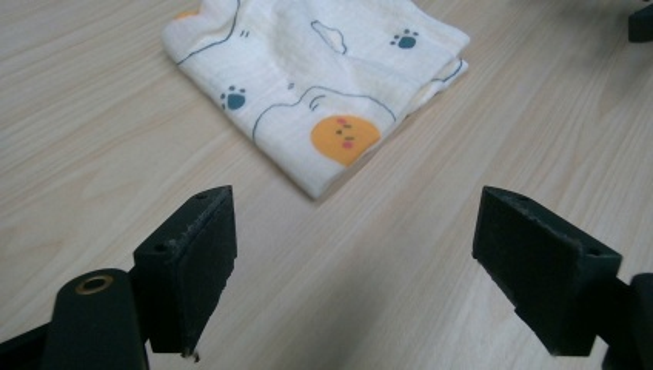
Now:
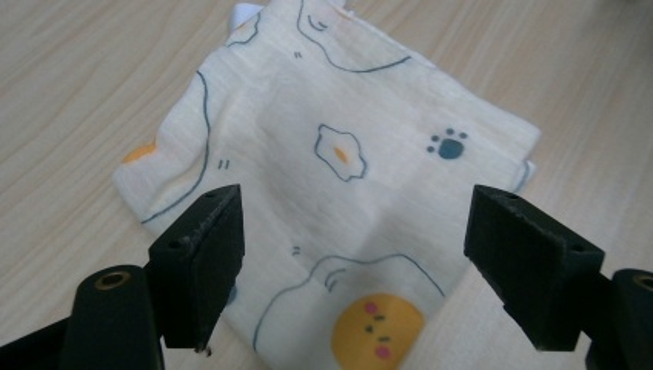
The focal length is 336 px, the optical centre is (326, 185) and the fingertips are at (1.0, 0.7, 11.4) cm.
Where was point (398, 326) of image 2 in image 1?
[360, 133]
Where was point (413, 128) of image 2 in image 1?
[381, 30]
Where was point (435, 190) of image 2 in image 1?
[394, 64]
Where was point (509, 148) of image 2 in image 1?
[447, 44]
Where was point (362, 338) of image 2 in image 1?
[334, 137]
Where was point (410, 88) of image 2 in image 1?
[381, 6]
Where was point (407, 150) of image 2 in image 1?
[376, 42]
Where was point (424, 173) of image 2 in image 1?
[387, 55]
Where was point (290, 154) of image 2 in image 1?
[293, 26]
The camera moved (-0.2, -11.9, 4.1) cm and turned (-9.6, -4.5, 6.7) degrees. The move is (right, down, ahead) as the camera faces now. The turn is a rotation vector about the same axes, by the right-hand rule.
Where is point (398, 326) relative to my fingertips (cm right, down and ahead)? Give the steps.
Same point in image 1: (360, 133)
Lens distortion: small
With the camera's turn undone = (360, 133) rotated by (9.6, 4.5, -6.7) degrees = (379, 67)
Shift in y = 67 - 326 = -259 px
Pixels from centre = 67 - 185 = -118 px
Depth = (focal length * move down - pixels from centre * move ahead) / shift = (336 * (-11.9) - (-118) * 4.1) / (-259) = (-3998.4 - (-483.8)) / (-259) = -3514.6 / (-259) = 13.6 cm
Right of the camera = (x - centre x) * depth / focal length = (398 - 326) * 13.6 / 336 = 2.9 cm
Down from the camera = (y - centre y) * depth / focal length = (326 - 185) * 13.6 / 336 = 5.7 cm
Offset = (right, down, depth) - fingertips = (2.9, 5.7, 13.6) - (1.0, 0.7, 11.4) = (1.9, 5.0, 2.2) cm
Between the fingers? no
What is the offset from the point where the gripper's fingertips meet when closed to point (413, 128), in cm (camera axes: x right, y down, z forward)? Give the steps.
Same point in image 1: (381, 30)
Lens distortion: small
With the camera's turn undone = (381, 30) rotated by (9.6, 4.5, -6.7) degrees = (391, -56)
Shift in y = -56 - 128 = -184 px
Pixels from centre = -56 - 185 = -241 px
Depth = (focal length * move down - pixels from centre * move ahead) / shift = (336 * (-11.9) - (-241) * 4.1) / (-184) = (-3998.4 - (-988.1)) / (-184) = -3010.3 / (-184) = 16.4 cm
Right of the camera = (x - centre x) * depth / focal length = (413 - 326) * 16.4 / 336 = 4.2 cm
Down from the camera = (y - centre y) * depth / focal length = (128 - 185) * 16.4 / 336 = -2.8 cm
Offset = (right, down, depth) - fingertips = (4.2, -2.8, 16.4) - (1.0, 0.7, 11.4) = (3.2, -3.5, 5.0) cm
Between the fingers? no
